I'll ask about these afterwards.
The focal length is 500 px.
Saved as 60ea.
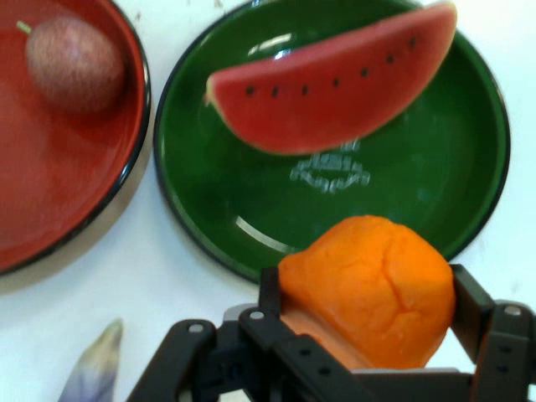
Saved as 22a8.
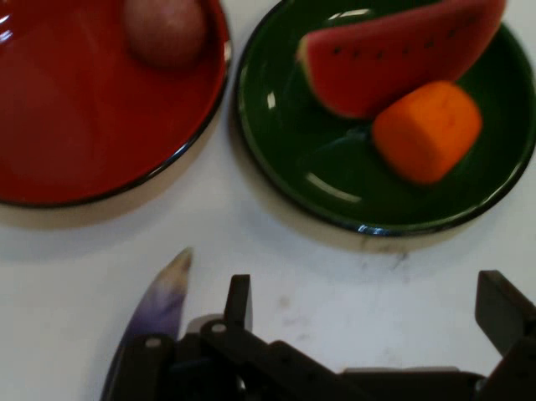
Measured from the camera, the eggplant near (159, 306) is 34.6 cm away.
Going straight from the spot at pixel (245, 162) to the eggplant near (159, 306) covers 12.5 cm.
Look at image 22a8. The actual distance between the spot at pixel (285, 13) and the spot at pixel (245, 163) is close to 12.5 cm.
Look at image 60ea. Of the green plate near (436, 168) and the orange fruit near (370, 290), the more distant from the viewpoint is the green plate.
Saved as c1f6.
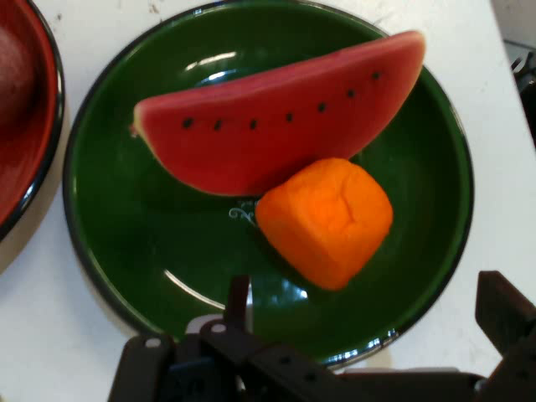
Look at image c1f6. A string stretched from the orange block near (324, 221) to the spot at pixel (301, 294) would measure 6.3 cm.
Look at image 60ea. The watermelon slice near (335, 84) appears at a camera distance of 29.9 cm.
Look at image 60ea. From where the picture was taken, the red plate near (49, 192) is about 35.5 cm away.
